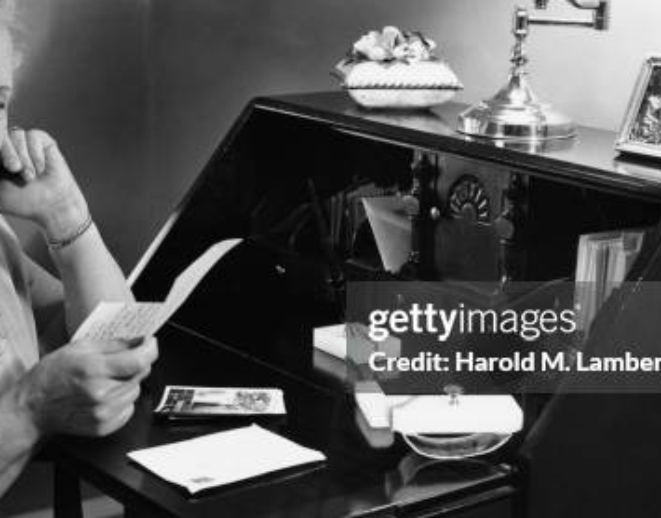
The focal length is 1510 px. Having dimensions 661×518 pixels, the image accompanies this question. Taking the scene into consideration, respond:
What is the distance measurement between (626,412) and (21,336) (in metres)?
0.89

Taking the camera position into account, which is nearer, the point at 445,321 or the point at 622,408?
the point at 622,408

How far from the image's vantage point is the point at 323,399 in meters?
2.30

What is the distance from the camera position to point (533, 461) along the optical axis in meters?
2.02

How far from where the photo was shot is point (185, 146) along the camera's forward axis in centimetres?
378

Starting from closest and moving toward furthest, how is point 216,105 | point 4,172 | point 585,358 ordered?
point 585,358 → point 4,172 → point 216,105

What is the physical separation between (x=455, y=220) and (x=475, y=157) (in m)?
0.31

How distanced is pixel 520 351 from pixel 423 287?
0.25 meters

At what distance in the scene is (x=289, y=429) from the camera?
218 cm

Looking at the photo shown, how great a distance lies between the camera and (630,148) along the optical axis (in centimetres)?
227

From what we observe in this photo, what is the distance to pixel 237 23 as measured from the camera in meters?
3.50

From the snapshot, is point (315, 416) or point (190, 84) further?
point (190, 84)

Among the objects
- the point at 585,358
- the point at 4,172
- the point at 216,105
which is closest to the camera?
the point at 585,358

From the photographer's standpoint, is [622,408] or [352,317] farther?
[352,317]

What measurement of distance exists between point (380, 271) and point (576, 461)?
2.25 feet

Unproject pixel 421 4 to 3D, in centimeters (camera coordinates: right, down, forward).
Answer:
(18, -50, 298)

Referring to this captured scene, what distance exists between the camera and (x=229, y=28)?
3528 millimetres

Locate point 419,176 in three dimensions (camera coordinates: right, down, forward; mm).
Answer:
(157, -146, 2662)

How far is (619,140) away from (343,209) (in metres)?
0.65

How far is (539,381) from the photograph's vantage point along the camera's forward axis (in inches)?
88.9

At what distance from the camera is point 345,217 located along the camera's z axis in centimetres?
278

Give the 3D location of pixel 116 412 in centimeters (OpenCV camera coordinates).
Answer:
(-30, 21, 209)

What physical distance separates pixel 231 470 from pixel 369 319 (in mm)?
641
